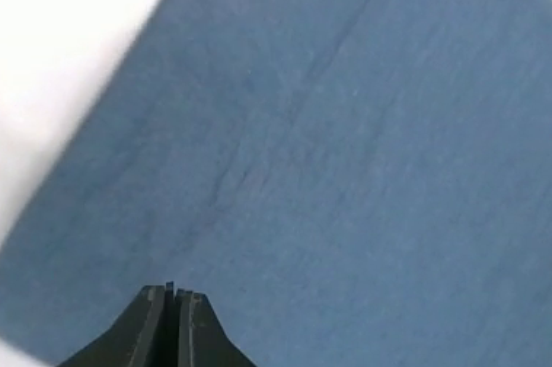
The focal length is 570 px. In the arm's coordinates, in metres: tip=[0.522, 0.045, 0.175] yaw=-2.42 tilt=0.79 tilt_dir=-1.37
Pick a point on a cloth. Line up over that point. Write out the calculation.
Cloth: pixel (357, 134)
Spot straight below the gripper: (41, 210)
Error right in the image: about 0.198 m
Error up in the image: about 0.035 m
Image right, in the arm's axes = (cos(yaw), sin(yaw)) = (cos(-2.42), sin(-2.42)) = (-0.751, -0.661)
Image up, in the arm's axes = (-sin(yaw), cos(yaw)) = (0.661, -0.751)
Move = error right * image right + error up * image up = 0.198 * (-0.751, -0.661) + 0.035 * (0.661, -0.751) = (-0.126, -0.157) m
New position = tip + move = (0.522, 0.045) + (-0.126, -0.157) = (0.396, -0.112) m
Length of the move = sqrt((-0.126)^2 + (-0.157)^2) = 0.201 m
Lined up already (within 0.02 m)? 0.201 >= 0.02, so no
